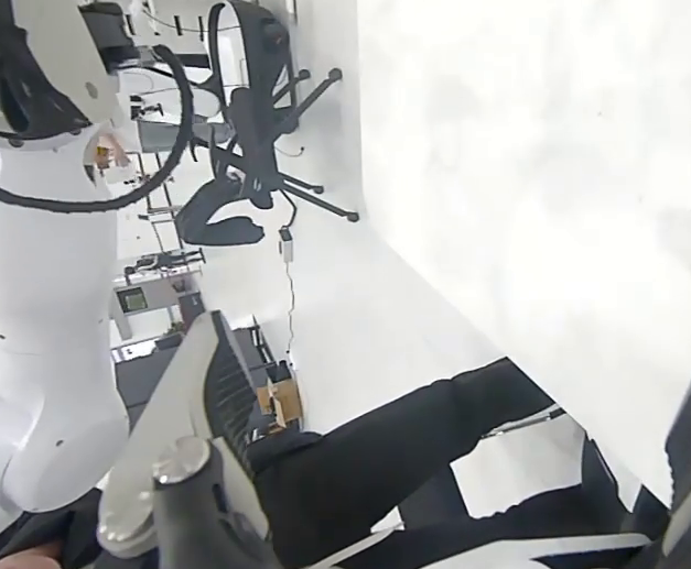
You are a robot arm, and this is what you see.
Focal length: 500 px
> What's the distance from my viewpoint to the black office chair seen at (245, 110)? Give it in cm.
240.7 cm
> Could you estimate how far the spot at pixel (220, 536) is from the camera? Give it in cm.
7.5 cm
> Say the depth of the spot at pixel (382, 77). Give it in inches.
17.0 in
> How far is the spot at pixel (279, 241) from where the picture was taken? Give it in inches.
157.2 in
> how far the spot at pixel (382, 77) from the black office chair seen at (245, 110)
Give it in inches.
83.5 in
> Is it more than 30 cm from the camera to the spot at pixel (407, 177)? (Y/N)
Y
